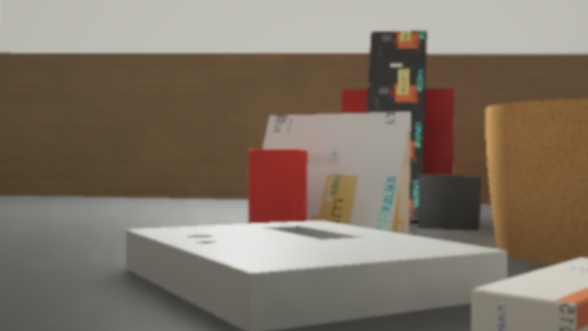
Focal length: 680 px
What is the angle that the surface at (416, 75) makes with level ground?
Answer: 72 degrees.
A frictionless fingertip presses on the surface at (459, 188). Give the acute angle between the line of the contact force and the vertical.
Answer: 90 degrees.
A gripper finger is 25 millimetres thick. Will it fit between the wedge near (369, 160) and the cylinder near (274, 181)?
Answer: No.
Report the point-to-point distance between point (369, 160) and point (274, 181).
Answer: 91 millimetres.
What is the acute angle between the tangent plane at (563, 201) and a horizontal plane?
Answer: 83 degrees.
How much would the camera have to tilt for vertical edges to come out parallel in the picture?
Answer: 1 degree.
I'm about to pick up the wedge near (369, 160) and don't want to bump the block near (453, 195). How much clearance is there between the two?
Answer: 53 millimetres.
